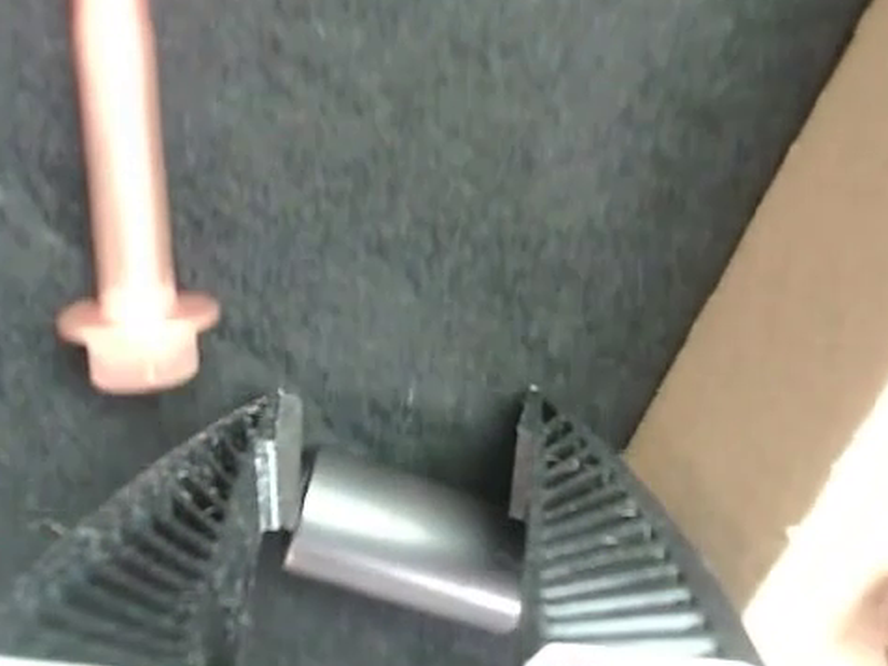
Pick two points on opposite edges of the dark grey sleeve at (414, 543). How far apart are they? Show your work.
Actual size ≈ 1.9 cm
Endpoints: (397, 603), (433, 483)
Apparent size = √((433 − 397)² + (603 − 483)²) = 125 px
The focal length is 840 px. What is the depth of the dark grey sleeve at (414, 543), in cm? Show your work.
Depth = focal length × actual size / apparent size = 840 × 1.9 / 125 = 12.8 cm
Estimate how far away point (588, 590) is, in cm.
9.1
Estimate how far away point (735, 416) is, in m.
0.12
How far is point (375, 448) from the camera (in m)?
0.15
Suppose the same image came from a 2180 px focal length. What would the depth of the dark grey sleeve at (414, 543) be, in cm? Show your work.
Depth = focal length × actual size / apparent size = 2180 × 1.9 / 125 = 33.1 cm
